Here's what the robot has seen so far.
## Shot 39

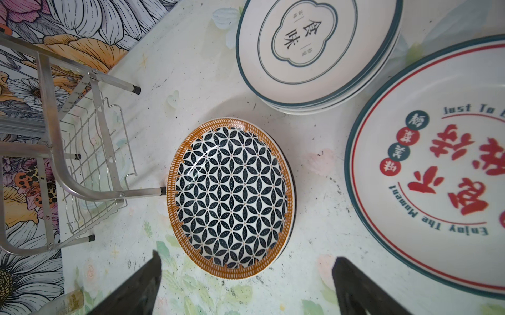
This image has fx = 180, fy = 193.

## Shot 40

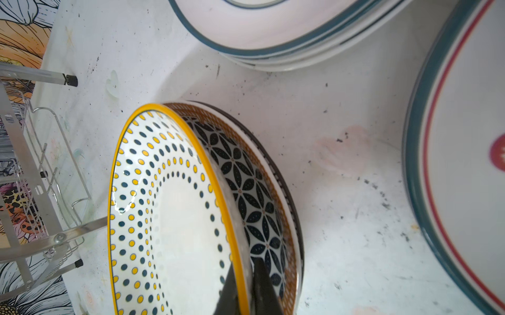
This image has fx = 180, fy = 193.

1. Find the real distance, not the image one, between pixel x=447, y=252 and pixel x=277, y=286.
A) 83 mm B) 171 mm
A
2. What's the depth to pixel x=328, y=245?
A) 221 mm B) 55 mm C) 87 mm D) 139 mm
D
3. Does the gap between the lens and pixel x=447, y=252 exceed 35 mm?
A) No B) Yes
B
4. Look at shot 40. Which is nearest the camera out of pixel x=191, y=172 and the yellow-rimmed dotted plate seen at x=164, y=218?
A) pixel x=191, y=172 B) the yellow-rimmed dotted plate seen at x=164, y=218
A
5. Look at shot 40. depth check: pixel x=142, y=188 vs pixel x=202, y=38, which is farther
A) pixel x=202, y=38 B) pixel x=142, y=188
B
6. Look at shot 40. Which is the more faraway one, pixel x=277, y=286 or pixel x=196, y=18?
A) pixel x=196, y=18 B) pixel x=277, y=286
A
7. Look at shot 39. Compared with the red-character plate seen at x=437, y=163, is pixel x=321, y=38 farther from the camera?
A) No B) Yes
B
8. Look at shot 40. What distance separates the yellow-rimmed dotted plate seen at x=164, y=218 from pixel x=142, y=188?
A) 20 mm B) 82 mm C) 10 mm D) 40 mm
D
